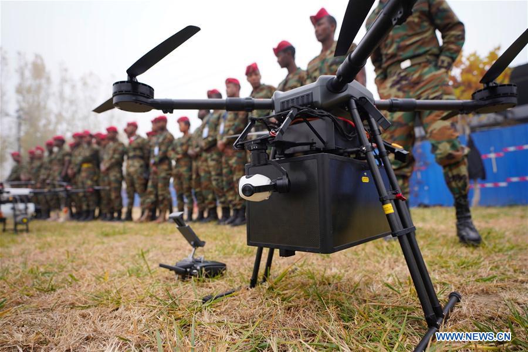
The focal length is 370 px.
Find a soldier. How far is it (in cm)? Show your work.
Location: (233, 155)
Endpoints: (230, 78), (235, 224)
Apparent size = √((235 - 230)² + (224 - 78)²) = 146 px
Physical size ≈ 167.6 cm
Distance from the camera = focal length × physical size / apparent size = 370 × 167.6 / 146 = 424.7 cm
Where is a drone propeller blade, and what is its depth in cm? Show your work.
Location: (161, 51)
Endpoints: (128, 74), (196, 26)
Apparent size = √((196 - 128)² + (74 - 26)²) = 83 px
Physical size ≈ 22.7 cm
Distance from the camera = focal length × physical size / apparent size = 370 × 22.7 / 83 = 101.2 cm
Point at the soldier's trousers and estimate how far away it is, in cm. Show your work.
Location: (431, 123)
Endpoints: (405, 69), (454, 197)
Apparent size = √((454 - 405)² + (197 - 69)²) = 137 px
Physical size ≈ 78.3 cm
Distance from the camera = focal length × physical size / apparent size = 370 × 78.3 / 137 = 211.5 cm
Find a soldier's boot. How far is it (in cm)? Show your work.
Location: (466, 223)
Endpoints: (459, 198), (471, 244)
Apparent size = √((471 - 459)² + (244 - 198)²) = 48 px
Physical size ≈ 27.2 cm
Distance from the camera = focal length × physical size / apparent size = 370 × 27.2 / 48 = 209.7 cm
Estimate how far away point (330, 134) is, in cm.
104.6
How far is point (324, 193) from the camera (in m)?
0.965
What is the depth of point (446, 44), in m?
2.175
